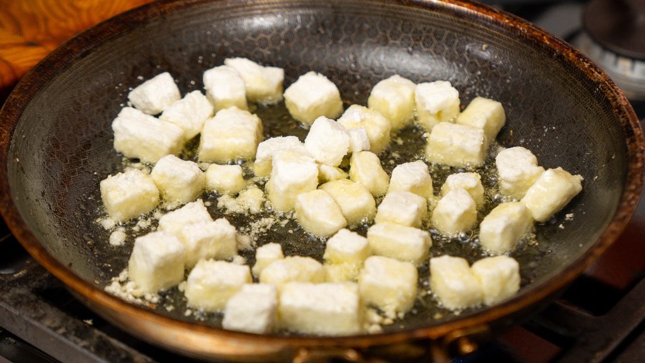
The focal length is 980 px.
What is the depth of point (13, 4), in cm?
48.5
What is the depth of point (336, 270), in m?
0.401
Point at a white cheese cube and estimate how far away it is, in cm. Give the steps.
Position in the image: (320, 308)
Opposite edges: (279, 305), (359, 311)
Apparent size = sqrt((359 - 279)^2 + (311 - 305)^2) = 80 px
Physical size: about 3.0 cm
Distance = focal length * physical size / apparent size = 980 * 3.0 / 80 = 36.8 cm
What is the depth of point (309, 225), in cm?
42.2
